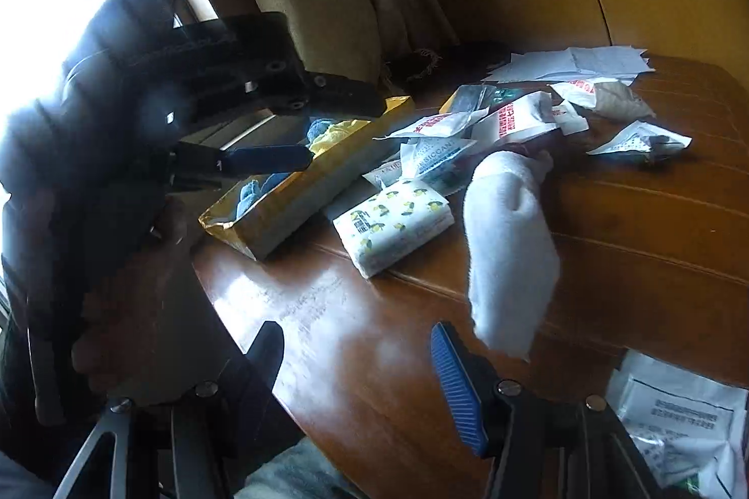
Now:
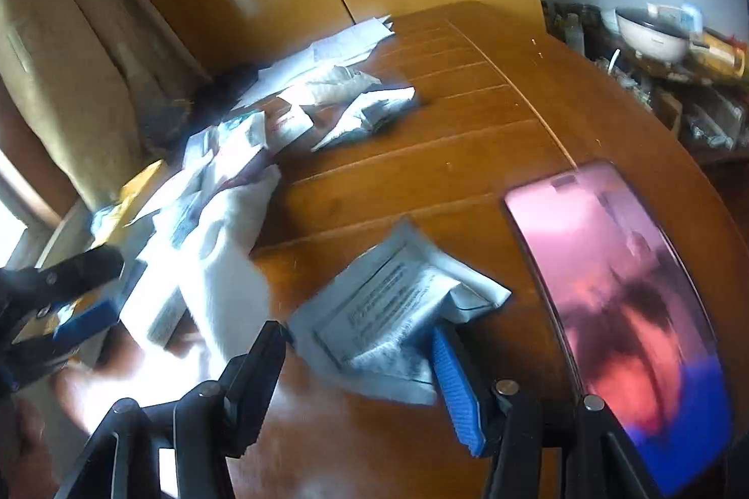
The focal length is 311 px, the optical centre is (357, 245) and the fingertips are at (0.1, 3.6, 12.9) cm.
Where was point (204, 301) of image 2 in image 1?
[499, 256]
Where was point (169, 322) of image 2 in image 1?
[394, 253]
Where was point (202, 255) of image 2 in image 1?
[508, 205]
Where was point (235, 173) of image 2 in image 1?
[519, 140]
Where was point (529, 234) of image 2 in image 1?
out of view
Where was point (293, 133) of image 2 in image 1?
[569, 127]
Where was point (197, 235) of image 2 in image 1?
[493, 182]
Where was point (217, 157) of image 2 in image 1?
[494, 116]
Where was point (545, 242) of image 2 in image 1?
out of view
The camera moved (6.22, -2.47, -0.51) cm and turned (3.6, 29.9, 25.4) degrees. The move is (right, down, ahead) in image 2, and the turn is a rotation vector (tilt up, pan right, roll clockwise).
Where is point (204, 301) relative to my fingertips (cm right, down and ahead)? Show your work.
Match in image 1: (499, 256)
Lens distortion: too large to triangulate
Depth by eye ≈ 13.0 cm
Right of the camera ≈ -7.1 cm
Down from the camera ≈ 2.6 cm
Offset = (right, down, depth) - fingertips = (-7.1, 2.6, 13.0) - (0.1, 3.6, 12.9) = (-7.2, -1.0, 0.1) cm
Between the fingers? no
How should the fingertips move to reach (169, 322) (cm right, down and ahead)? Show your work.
Match in image 1: (394, 253)
Lens distortion: too large to triangulate
Depth by eye ≈ 19.0 cm
Right of the camera ≈ -13.6 cm
Down from the camera ≈ 5.5 cm
Offset = (right, down, depth) - fingertips = (-13.6, 5.5, 19.0) - (0.1, 3.6, 12.9) = (-13.7, 1.9, 6.1) cm
Between the fingers? no
